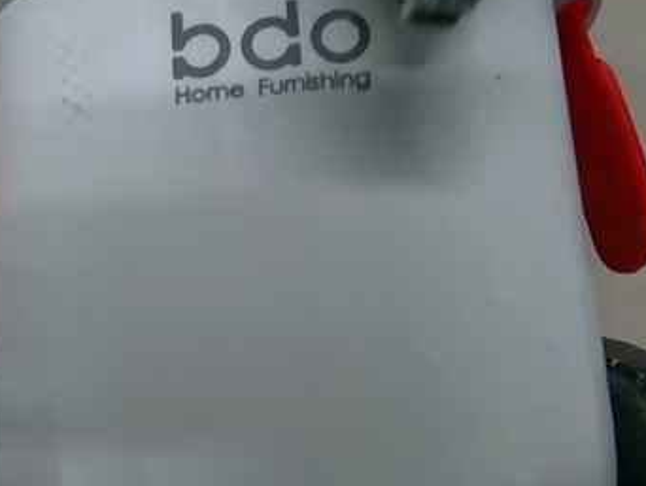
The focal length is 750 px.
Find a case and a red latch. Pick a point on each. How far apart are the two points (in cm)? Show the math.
Case: pixel (291, 328), depth ≈ 6.8 cm
Red latch: pixel (612, 165), depth ≈ 8.4 cm
Difference across the image ≈ 4.2 cm
Depth difference = 8.4 − 6.8 = 1.6 cm
Total distance = √(difference across the image² + depth difference²) = √(4.2² + 1.6²) = 4.5 cm
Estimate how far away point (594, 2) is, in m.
0.084
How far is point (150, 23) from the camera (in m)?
0.074
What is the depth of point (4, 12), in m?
0.080
